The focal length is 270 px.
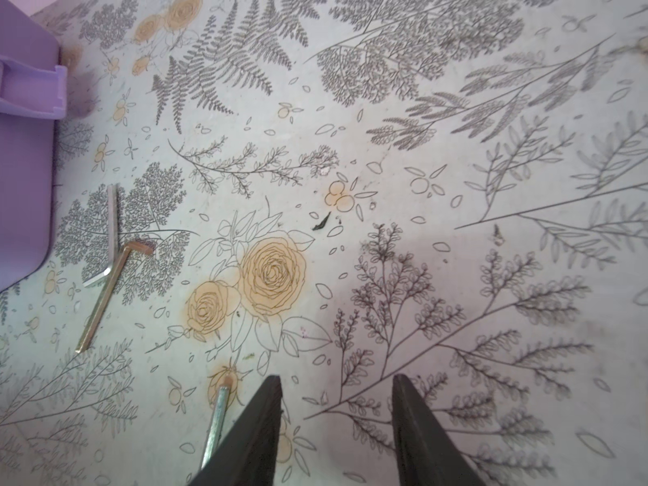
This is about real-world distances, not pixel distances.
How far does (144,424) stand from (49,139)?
241 mm

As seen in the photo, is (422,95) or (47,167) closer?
(422,95)

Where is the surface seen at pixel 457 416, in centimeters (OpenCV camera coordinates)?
(5.0, 6.1, 10.1)

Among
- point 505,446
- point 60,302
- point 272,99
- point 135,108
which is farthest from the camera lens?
point 135,108

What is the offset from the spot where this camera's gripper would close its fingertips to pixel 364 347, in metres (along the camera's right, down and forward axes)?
(0.014, -0.006, 0.024)

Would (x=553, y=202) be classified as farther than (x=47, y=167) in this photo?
No

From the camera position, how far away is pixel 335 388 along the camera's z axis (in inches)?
4.70

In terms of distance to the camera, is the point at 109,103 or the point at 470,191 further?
the point at 109,103

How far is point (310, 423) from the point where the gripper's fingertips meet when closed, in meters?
0.035

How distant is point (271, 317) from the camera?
5.43 inches

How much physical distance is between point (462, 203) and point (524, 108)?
50mm

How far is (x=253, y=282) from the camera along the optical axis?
0.146m

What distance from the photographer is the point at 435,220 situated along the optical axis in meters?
0.121

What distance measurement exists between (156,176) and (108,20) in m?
0.208

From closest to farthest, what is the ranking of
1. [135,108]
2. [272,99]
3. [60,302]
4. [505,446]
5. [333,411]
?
[505,446] → [333,411] → [272,99] → [60,302] → [135,108]

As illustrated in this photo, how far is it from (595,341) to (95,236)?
28.2cm

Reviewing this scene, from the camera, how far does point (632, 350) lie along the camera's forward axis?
0.088 metres

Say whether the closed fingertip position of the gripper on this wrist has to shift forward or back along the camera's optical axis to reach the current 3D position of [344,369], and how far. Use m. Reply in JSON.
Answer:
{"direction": "forward", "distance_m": 0.024}

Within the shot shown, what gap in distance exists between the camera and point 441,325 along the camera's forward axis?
0.110 metres

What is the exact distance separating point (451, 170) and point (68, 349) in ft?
0.817

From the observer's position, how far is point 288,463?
0.119m

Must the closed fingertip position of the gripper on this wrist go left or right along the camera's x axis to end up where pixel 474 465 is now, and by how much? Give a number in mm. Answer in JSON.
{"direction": "right", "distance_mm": 51}

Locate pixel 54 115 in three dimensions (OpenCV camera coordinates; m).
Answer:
(-0.211, -0.094, 0.221)

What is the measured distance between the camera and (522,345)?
99mm

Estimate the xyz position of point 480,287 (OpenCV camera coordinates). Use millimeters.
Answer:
(64, 17, 108)

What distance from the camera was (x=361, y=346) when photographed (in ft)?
0.392

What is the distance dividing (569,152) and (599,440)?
99 millimetres
